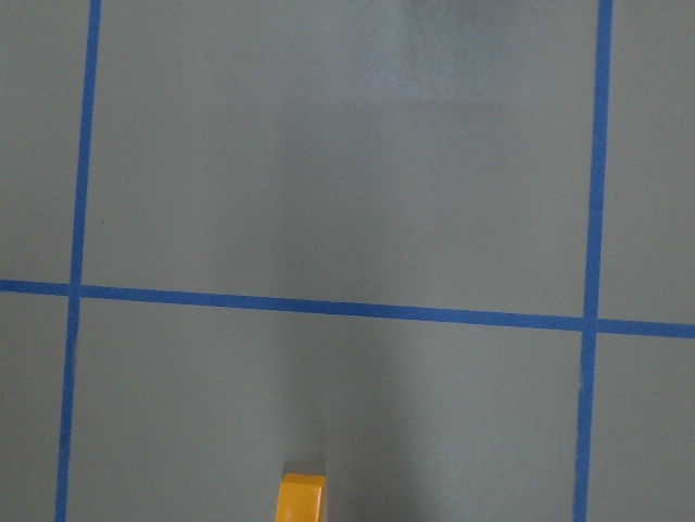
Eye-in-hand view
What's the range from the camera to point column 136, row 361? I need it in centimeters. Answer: 40.2 cm.
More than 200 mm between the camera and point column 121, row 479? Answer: Yes.
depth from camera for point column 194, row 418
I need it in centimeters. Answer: 39.6 cm.
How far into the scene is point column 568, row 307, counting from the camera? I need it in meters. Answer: 0.364 m.
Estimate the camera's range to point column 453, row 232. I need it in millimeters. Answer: 374 mm.
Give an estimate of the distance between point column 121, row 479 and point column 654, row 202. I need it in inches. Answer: 18.0 in.
